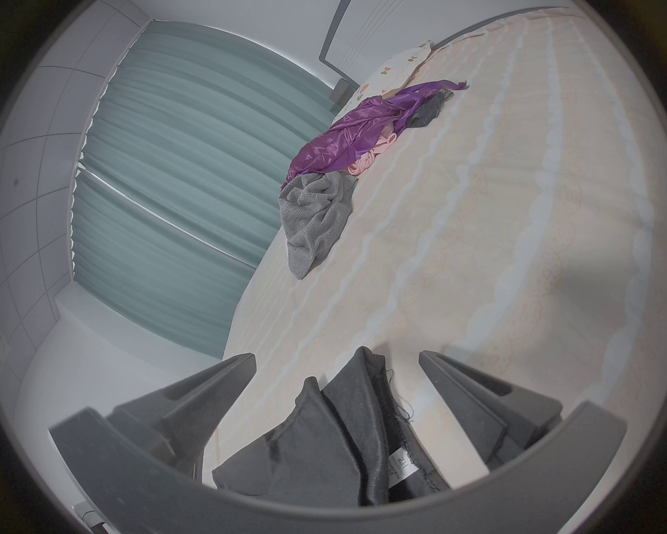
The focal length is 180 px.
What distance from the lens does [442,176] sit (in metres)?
0.159

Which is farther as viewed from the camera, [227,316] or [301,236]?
[227,316]

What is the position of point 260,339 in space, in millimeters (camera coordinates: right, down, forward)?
(-185, 184, 422)

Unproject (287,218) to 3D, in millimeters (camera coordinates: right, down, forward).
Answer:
(-84, -91, 323)

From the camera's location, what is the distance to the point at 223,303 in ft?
5.693

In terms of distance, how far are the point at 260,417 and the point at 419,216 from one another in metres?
0.388

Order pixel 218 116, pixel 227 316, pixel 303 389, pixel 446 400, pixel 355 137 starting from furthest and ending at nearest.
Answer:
pixel 227 316
pixel 218 116
pixel 355 137
pixel 303 389
pixel 446 400

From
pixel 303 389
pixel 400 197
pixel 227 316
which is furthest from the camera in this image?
pixel 227 316

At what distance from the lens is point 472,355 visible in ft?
0.268

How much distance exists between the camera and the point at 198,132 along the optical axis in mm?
985

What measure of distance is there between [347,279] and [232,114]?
162.3 centimetres

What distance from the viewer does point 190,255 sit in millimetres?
1422

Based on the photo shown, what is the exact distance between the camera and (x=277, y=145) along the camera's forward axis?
4.023 ft

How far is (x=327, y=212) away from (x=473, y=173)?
0.218 metres

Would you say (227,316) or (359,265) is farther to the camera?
(227,316)

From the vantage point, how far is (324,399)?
0.144 m

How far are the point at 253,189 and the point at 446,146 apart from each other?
1.488 m

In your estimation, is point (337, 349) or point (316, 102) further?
point (316, 102)

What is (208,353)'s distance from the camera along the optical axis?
2017 mm

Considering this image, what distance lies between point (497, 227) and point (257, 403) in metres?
0.424

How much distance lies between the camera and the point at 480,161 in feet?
0.407

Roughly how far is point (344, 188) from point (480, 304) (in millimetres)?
323

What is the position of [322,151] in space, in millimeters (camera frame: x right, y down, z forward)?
(-24, -258, 357)
